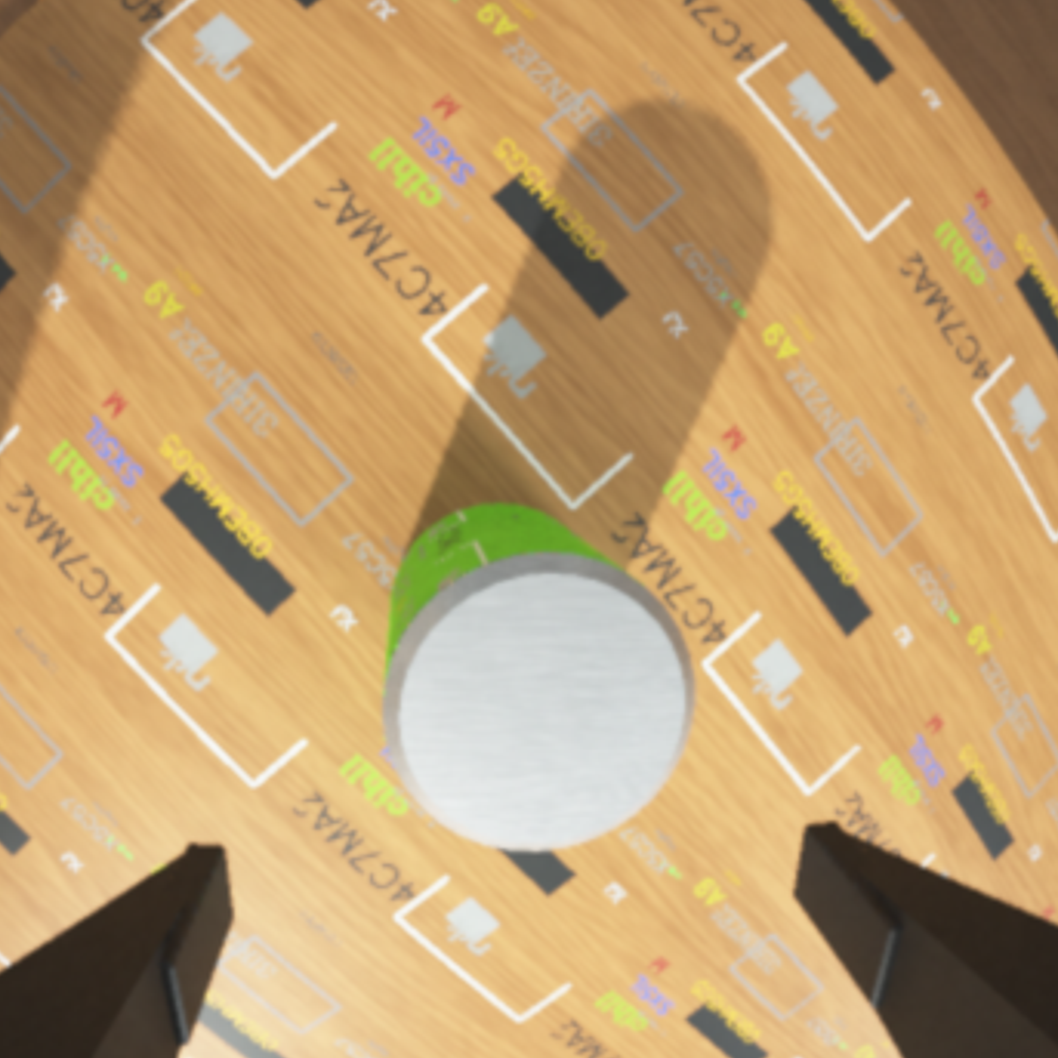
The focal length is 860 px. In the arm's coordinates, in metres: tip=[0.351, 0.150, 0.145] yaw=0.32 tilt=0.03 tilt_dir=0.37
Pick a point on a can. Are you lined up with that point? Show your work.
Can: pixel (529, 683)
Going straight down, the gripper lands at: (481, 714)
Offset right in the image ≈ 0.011 m
Offset up in the image ≈ 0.007 m
Image right, in the arm's axes = (cos(yaw), sin(yaw)) = (cos(0.32), sin(0.32)) = (0.949, 0.315)
Image up, in the arm's axes = (-sin(yaw), cos(yaw)) = (-0.315, 0.949)
Move = offset right · image right + offset up · image up = 0.011 · (0.949, 0.315) + 0.007 · (-0.315, 0.949) = (0.008, 0.010) m
Goal = tip + move = (0.351, 0.150) + (0.008, 0.010) = (0.359, 0.160) m
Distance to move = √(0.008² + 0.010²) = 0.013 m
Lined up (within 0.02 m)? 0.013 < 0.02, so yes
